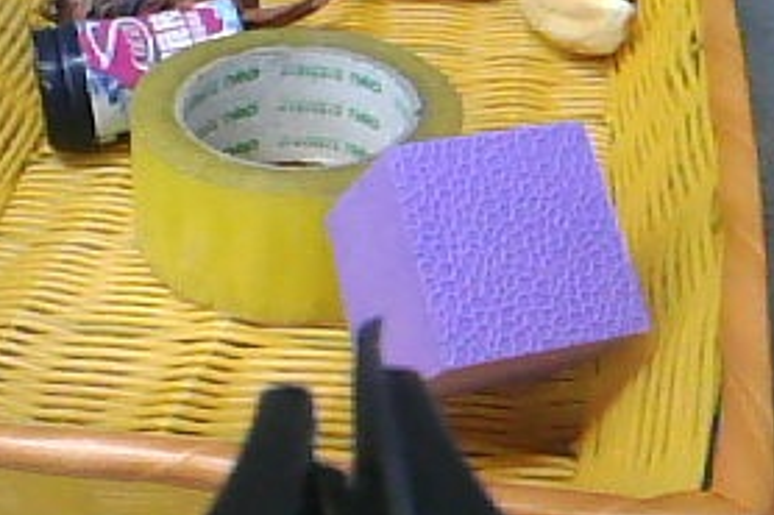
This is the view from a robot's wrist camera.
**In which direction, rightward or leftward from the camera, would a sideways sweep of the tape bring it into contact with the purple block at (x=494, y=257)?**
rightward

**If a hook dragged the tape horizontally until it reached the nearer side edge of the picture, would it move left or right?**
left

